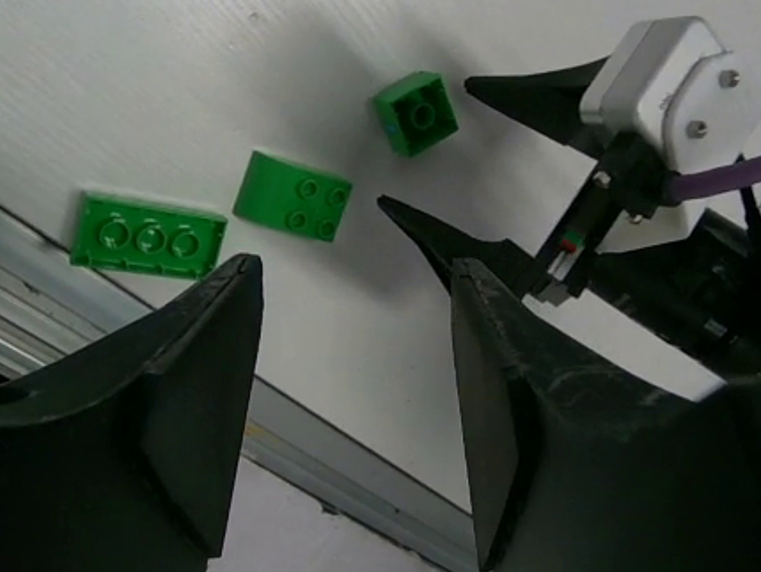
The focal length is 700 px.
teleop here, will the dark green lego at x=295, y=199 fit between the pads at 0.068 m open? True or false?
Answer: True.
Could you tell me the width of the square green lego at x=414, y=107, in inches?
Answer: Best guess: 1.4 in.
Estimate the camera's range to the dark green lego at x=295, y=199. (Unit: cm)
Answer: Looks like 33.0 cm.
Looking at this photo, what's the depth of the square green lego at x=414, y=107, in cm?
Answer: About 34.4 cm from the camera.
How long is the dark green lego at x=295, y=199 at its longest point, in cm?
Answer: I'd guess 5.0 cm.
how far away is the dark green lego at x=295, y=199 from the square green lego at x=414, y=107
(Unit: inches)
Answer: Around 2.9 in.
